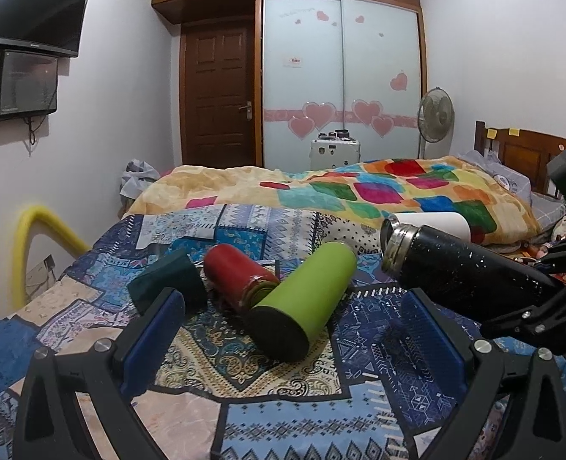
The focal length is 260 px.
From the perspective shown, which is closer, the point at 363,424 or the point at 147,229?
the point at 363,424

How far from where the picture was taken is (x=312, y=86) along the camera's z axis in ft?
6.304

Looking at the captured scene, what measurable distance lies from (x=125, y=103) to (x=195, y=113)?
3.490 feet

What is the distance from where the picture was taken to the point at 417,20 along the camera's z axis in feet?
5.195

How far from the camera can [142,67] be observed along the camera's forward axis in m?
1.673

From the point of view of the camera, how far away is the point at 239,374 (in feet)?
0.687

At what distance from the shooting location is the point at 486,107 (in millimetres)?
1181

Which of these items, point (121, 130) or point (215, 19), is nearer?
point (121, 130)

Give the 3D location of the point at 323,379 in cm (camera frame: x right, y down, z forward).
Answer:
(3.4, 13.2, 20.1)

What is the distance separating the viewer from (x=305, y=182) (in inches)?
33.36

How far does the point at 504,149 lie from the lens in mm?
1072

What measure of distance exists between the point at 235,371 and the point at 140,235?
56.4 centimetres

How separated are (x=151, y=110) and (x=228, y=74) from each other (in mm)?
918

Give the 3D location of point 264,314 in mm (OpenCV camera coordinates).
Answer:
(-16, 72, 211)

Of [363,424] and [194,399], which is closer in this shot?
[363,424]

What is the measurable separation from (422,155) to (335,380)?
2.214 meters

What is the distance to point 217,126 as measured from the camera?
2581 mm
